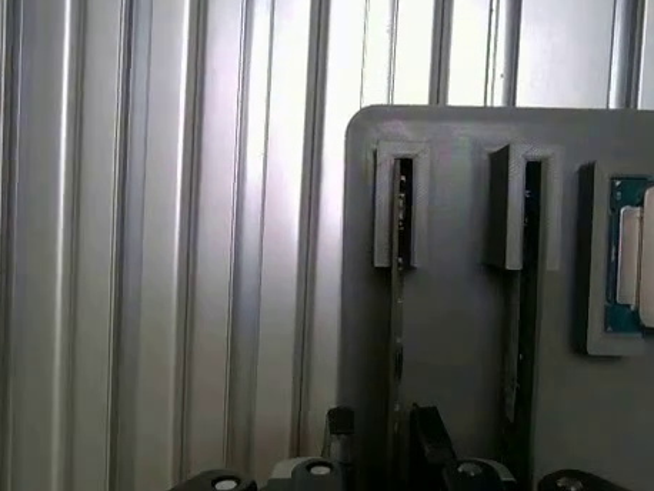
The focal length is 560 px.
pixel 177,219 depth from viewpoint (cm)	18.6
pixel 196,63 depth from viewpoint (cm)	18.6
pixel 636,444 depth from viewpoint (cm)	17.5
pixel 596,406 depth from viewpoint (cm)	17.5
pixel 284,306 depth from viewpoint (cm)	18.5
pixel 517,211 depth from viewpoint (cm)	15.4
